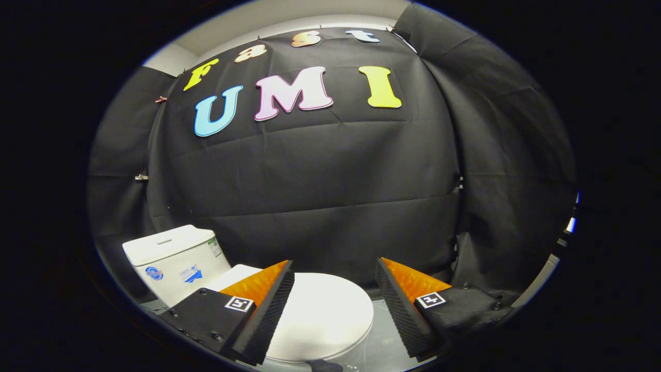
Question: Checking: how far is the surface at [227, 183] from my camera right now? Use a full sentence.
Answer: Measured from the camera, the surface at [227, 183] is 66.4 centimeters away.

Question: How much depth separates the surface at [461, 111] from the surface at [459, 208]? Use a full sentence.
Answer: The distance from the camera to the surface at [459, 208] exceeds that to the surface at [461, 111] by 14.2 centimeters.

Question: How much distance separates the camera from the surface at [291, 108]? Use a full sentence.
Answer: The camera sees the surface at [291, 108] at a depth of 63.6 centimeters.

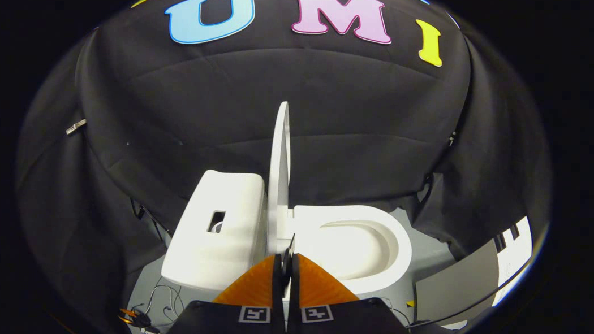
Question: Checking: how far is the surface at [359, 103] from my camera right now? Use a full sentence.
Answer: Measured from the camera, the surface at [359, 103] is 63.7 centimeters away.

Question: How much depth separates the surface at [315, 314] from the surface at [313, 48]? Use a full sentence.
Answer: The distance from the camera to the surface at [313, 48] exceeds that to the surface at [315, 314] by 43.1 centimeters.

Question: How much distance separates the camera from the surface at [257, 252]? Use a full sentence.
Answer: The camera sees the surface at [257, 252] at a depth of 33.4 centimeters.

